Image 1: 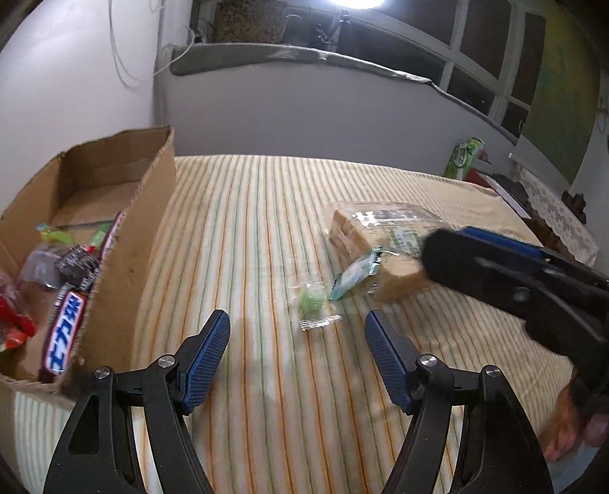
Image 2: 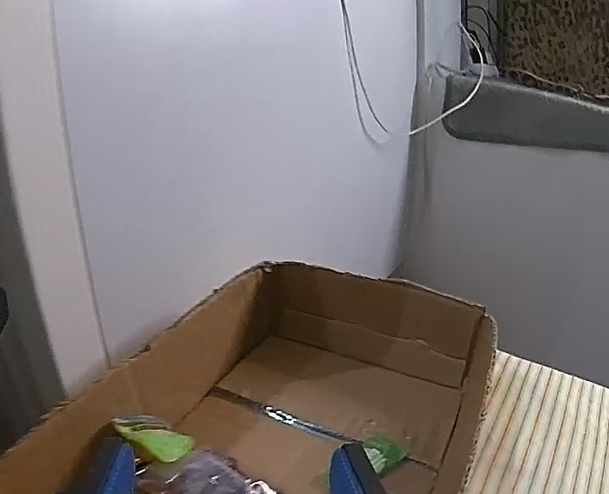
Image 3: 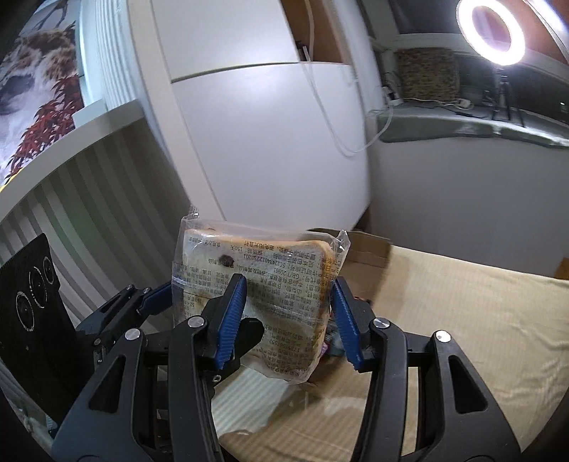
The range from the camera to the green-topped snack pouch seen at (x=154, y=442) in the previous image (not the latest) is 199 millimetres.
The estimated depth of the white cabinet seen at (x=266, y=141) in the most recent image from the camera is 358 millimetres.
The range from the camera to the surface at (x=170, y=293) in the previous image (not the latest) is 323 millimetres.
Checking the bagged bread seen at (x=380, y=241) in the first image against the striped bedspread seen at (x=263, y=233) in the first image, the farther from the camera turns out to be the striped bedspread.
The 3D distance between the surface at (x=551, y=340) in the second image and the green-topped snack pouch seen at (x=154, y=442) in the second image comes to 701 millimetres.
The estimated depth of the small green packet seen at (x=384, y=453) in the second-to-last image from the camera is 245 millimetres.
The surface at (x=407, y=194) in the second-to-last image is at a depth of 765 millimetres.
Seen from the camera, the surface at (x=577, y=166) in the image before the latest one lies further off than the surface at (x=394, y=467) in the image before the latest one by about 383 millimetres.
